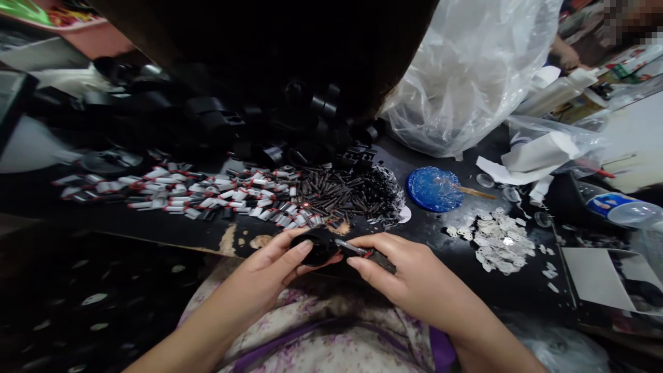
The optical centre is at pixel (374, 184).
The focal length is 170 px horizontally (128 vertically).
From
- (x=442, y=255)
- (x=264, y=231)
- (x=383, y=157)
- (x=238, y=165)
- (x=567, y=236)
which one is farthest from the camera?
(x=567, y=236)

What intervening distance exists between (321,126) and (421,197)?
232 millimetres

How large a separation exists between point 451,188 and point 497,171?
0.22 meters

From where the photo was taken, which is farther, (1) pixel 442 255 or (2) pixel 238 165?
(1) pixel 442 255

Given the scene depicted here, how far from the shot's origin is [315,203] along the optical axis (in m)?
0.26

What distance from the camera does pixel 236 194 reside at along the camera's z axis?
0.724 ft

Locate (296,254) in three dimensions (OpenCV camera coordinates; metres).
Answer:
(-0.080, 0.096, 0.172)

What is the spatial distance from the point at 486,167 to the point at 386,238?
40.1 cm

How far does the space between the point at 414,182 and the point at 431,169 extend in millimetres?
57

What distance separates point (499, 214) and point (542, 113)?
522 mm

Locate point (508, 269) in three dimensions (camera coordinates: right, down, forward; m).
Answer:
(0.240, 0.201, 0.296)

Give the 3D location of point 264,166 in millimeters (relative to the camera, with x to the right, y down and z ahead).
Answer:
(-168, -40, 255)

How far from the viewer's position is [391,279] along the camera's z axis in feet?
0.49

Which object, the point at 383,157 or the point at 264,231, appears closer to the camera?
the point at 264,231

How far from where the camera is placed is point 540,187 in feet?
1.38

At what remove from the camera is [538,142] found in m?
0.39

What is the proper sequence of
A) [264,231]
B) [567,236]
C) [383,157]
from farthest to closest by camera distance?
[567,236], [383,157], [264,231]

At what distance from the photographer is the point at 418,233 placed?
291mm

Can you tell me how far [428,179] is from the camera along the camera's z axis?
32.4cm

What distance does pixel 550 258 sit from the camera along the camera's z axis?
1.180 ft

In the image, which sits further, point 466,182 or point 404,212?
point 466,182

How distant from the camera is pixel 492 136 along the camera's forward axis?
1.802 feet

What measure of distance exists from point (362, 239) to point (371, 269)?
0.120 ft
